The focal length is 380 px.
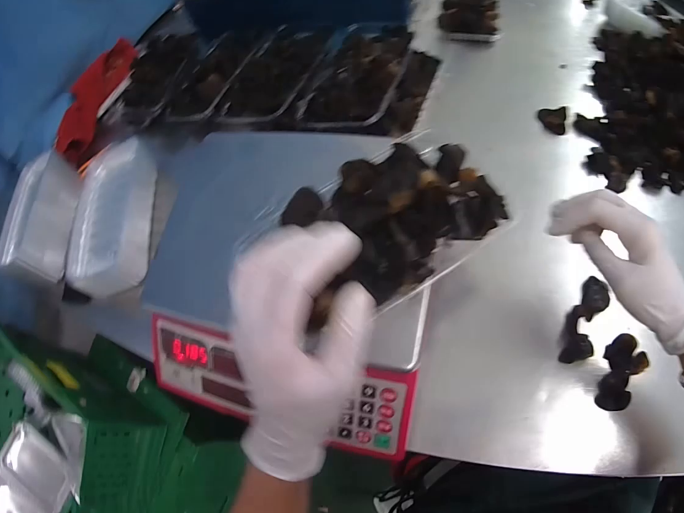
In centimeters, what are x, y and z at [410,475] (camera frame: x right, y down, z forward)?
(10.9, 39.0, 58.3)

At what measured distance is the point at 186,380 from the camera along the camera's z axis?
1.275 feet

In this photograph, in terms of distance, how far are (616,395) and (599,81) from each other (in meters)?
0.480

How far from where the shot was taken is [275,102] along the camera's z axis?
20.11 inches

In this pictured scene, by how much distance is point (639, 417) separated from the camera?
285mm

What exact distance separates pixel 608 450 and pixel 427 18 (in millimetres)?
739

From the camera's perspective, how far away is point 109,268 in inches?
18.93

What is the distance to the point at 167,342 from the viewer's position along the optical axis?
1.293 ft

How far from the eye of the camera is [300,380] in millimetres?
192

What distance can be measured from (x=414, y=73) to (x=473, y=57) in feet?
0.408

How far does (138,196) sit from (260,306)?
1.463ft

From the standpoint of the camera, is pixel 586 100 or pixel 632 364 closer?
pixel 632 364

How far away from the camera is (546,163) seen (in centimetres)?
43.1

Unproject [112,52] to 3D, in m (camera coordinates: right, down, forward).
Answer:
(-0.621, -0.519, 0.745)

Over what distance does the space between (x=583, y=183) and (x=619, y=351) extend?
21.8 cm

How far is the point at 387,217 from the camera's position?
0.283 metres

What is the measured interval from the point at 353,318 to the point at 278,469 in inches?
4.93

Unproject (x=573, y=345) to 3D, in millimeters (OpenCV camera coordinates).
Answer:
(243, 96, 339)

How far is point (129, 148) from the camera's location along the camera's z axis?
53.3cm
